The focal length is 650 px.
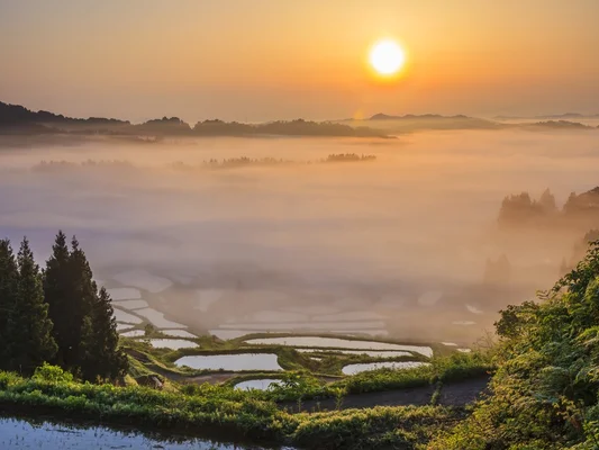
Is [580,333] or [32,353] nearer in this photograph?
[580,333]

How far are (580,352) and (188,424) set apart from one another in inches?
360

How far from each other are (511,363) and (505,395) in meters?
1.17

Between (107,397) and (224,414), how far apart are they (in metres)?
3.18

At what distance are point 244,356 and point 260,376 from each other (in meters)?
13.9

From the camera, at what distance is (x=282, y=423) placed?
16.0 m

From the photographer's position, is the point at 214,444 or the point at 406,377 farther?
the point at 406,377

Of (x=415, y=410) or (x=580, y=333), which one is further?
(x=415, y=410)

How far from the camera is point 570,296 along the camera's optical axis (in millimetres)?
13432

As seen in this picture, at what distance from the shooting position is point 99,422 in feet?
52.1

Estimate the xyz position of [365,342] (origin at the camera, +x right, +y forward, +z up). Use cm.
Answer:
(783, 7699, -1386)

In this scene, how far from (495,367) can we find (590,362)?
12.5 metres

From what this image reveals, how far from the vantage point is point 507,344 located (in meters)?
16.2

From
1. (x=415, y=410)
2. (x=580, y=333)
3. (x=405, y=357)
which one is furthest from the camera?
(x=405, y=357)

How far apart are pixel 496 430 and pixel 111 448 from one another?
829cm

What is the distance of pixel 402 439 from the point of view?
1557cm

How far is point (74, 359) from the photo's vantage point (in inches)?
1296

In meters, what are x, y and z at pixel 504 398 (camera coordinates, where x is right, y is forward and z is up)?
(3.82, 12.16, -3.24)

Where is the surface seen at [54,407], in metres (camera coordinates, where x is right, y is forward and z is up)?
(-6.14, 16.43, -4.58)

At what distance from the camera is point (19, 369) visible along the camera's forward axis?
2774cm

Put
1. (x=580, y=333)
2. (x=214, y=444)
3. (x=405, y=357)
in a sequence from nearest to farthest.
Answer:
(x=580, y=333) → (x=214, y=444) → (x=405, y=357)

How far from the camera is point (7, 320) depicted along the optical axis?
28.9 m

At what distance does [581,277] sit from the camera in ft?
45.9
